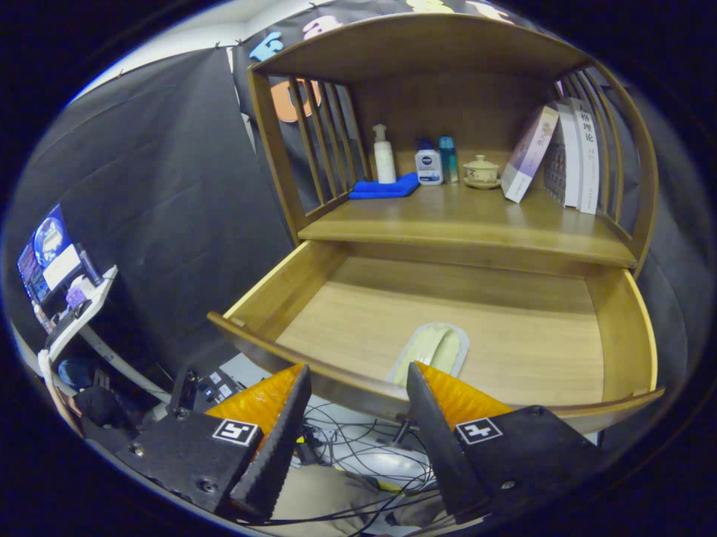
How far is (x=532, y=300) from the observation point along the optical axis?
0.302 metres

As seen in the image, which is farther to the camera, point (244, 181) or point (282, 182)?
point (244, 181)

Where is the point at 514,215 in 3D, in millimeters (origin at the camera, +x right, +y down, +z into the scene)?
(253, -99, 320)

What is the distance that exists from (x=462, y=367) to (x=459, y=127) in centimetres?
57.2

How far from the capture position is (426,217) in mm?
374

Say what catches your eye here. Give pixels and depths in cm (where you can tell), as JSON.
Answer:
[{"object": "drawer", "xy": [448, 315], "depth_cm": 32.8}, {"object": "lidded cup", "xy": [482, 170], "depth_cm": 42.5}, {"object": "bottles", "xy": [428, 162], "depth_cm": 50.0}, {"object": "books", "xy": [565, 152]}, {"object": "cloth", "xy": [386, 188], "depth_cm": 49.9}, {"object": "slats", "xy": [323, 145], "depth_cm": 45.0}]

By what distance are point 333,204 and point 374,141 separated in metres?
0.270

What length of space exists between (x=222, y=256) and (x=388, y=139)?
0.976 m

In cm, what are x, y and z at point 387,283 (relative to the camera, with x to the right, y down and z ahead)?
(5.1, 3.1, 42.5)

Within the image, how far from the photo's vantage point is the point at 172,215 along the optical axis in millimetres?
822

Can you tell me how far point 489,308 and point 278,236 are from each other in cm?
120.2

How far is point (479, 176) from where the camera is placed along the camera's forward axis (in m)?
0.438

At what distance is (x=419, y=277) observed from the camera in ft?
1.381

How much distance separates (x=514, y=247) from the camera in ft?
0.829

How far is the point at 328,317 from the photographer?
38.7 centimetres

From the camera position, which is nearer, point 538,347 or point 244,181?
point 538,347

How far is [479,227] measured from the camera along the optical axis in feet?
1.011

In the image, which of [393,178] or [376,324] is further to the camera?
[393,178]
